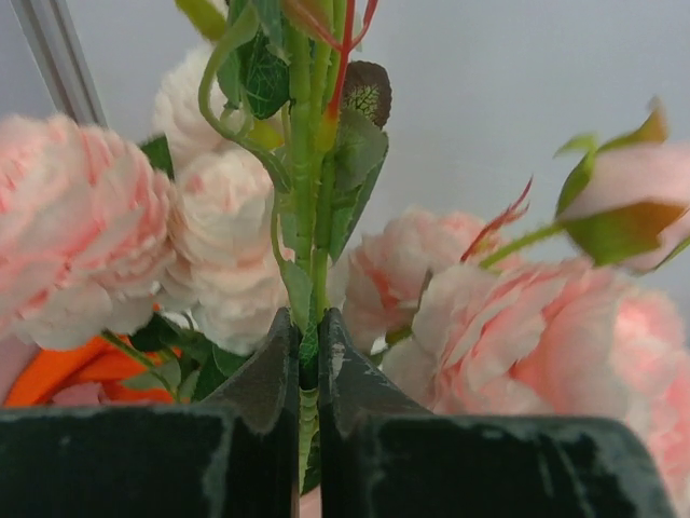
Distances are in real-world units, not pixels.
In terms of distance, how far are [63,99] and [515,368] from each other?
490 millimetres

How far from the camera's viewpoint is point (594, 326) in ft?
0.33

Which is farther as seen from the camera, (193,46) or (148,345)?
(193,46)

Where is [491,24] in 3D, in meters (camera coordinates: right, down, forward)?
(0.109, -0.177, 0.356)

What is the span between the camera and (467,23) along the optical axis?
1.176ft

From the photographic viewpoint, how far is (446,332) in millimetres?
112

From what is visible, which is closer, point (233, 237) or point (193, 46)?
point (233, 237)

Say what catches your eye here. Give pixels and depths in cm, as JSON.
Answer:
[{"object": "roses", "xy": [49, 249], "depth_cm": 12.1}]

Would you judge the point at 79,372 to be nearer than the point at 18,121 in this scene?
No

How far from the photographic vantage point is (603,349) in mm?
98

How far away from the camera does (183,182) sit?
15.9 centimetres

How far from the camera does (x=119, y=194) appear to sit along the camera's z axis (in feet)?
0.43

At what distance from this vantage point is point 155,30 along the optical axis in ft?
1.31

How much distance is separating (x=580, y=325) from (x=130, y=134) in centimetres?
50.6

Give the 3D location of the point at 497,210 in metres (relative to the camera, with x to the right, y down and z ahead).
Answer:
(0.155, -0.049, 0.486)

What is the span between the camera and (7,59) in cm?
37.4

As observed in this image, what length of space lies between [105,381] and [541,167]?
501 mm

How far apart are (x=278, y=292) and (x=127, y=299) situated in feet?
0.16
